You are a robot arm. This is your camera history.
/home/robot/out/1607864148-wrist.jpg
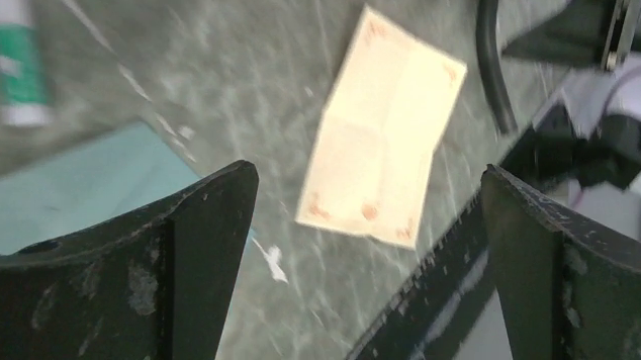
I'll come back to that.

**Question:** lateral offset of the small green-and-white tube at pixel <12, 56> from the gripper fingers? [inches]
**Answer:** Left: 8.5 inches

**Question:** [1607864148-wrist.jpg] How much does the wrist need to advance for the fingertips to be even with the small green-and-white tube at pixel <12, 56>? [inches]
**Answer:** Roughly 4.2 inches

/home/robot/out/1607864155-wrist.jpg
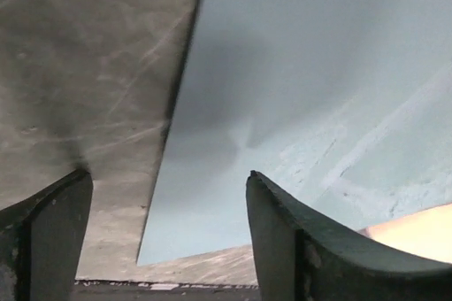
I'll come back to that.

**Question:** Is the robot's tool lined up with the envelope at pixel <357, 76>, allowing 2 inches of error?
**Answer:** No

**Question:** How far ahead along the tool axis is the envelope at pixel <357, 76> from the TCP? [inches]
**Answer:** Roughly 1.0 inches

